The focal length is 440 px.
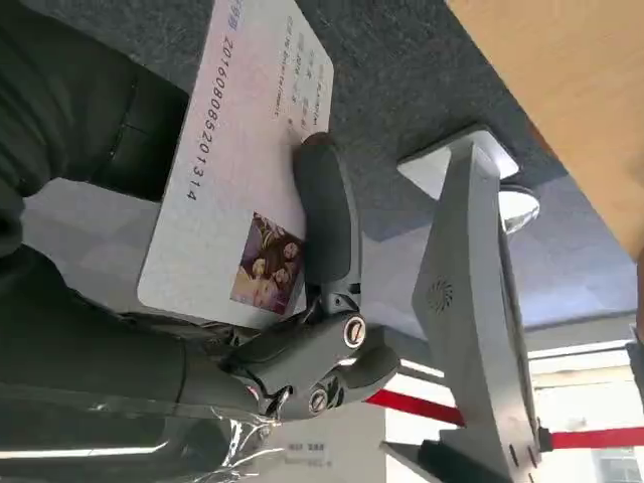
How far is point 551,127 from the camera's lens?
0.31 m

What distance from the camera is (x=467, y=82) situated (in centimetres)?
123.2

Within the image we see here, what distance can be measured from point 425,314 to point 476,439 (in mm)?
369

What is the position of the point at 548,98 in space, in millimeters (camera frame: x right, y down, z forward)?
(150, -95, 285)

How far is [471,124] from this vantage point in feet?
4.54

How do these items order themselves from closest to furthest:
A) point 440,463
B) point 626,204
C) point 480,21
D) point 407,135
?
point 480,21 < point 626,204 < point 440,463 < point 407,135

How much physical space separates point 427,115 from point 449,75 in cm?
16.1

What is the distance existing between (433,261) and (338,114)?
54.7 centimetres

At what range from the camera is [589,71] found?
0.877ft

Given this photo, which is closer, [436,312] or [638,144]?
[638,144]

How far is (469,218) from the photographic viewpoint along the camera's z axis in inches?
50.30

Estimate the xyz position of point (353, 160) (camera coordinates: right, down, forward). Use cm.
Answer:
(11.5, -29.4, 158.4)

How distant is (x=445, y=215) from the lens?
1.35 meters

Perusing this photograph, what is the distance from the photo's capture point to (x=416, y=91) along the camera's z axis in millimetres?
1272

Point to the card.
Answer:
(236, 172)

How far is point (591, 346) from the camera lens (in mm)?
2925

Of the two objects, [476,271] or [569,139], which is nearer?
[569,139]

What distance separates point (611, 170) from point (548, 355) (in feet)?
10.58
